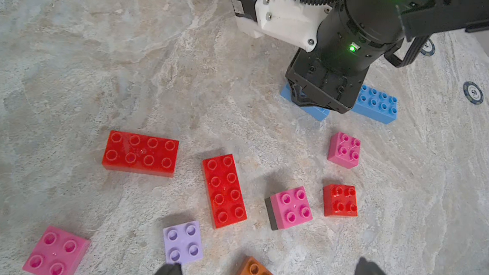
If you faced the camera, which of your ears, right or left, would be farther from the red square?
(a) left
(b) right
b
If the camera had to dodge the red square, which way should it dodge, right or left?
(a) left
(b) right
a
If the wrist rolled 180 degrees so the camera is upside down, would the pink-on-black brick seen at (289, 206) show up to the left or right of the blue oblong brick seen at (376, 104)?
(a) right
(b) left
a
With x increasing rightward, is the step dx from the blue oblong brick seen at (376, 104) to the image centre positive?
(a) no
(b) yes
a
